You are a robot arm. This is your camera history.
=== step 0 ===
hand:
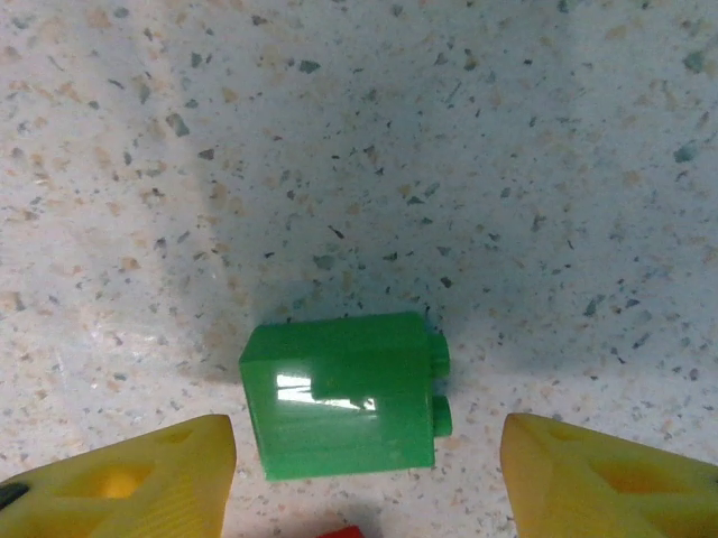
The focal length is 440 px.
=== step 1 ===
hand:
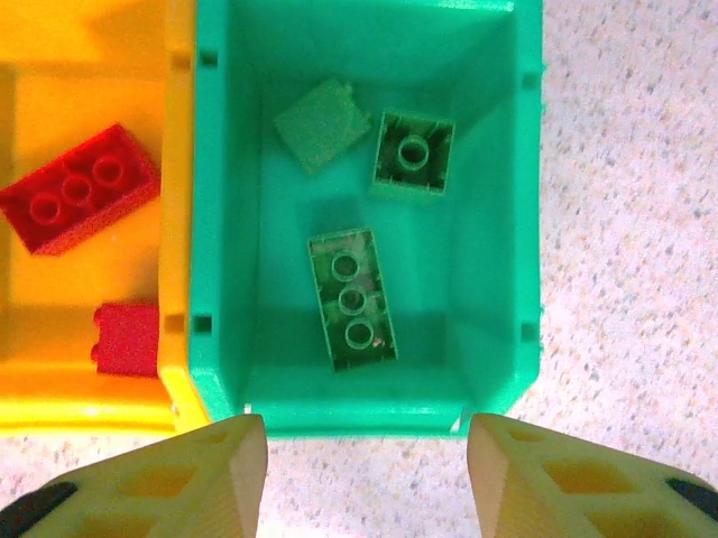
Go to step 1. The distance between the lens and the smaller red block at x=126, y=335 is 18.7 centimeters.
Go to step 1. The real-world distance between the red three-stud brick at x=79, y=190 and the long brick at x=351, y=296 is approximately 13.4 centimeters.
